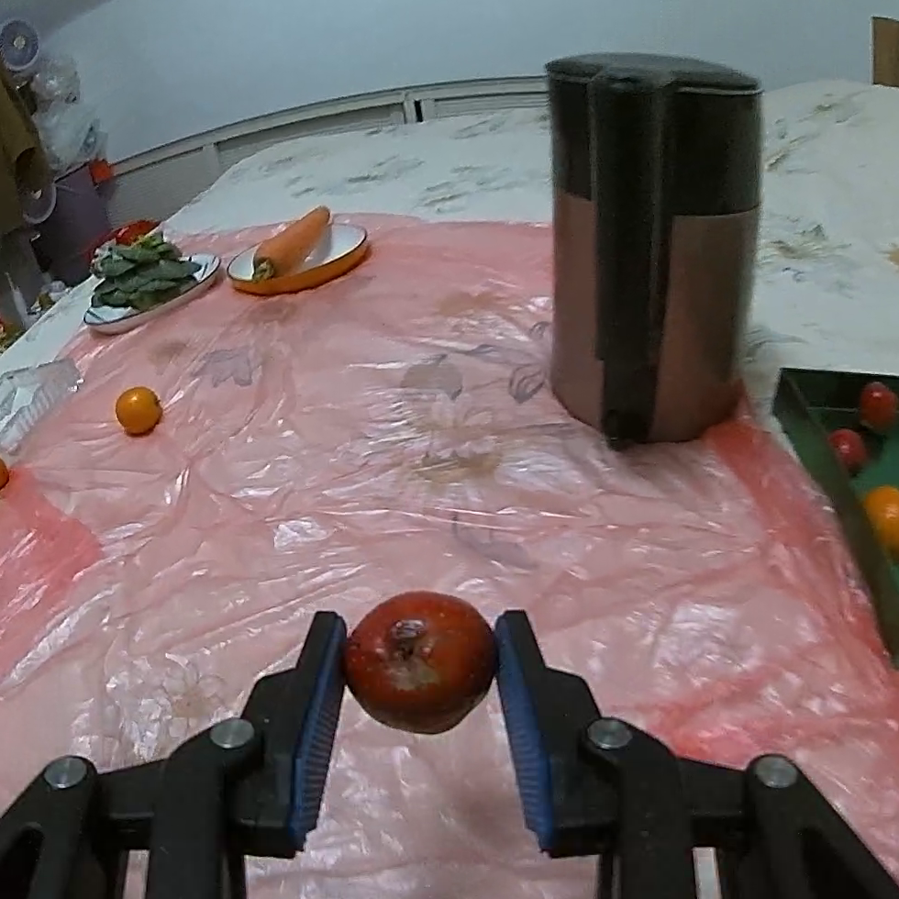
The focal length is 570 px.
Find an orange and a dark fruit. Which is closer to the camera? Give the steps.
Orange: at (895, 516), depth: about 21.2 cm
Dark fruit: at (422, 652), depth: about 10.1 cm
Depths: 10.1 < 21.2
Answer: dark fruit
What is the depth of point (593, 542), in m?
0.267
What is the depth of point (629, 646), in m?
0.217
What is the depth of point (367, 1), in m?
1.435
